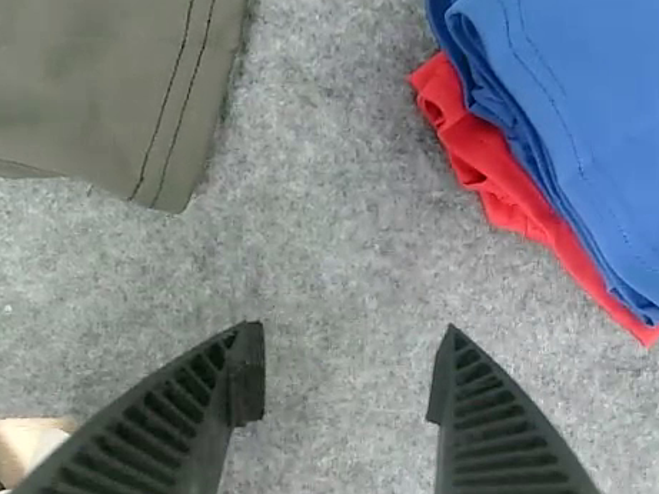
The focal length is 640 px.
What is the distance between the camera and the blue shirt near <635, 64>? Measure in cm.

22.6 centimetres.

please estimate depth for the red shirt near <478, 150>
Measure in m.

0.235 metres from the camera.

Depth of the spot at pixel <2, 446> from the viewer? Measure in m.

That's 0.235 metres.

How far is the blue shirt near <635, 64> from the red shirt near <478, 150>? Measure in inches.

I'd say 2.3 inches.

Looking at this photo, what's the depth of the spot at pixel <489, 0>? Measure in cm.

The camera is 20.0 centimetres from the spot at pixel <489, 0>.

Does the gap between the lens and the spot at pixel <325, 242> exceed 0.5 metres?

no

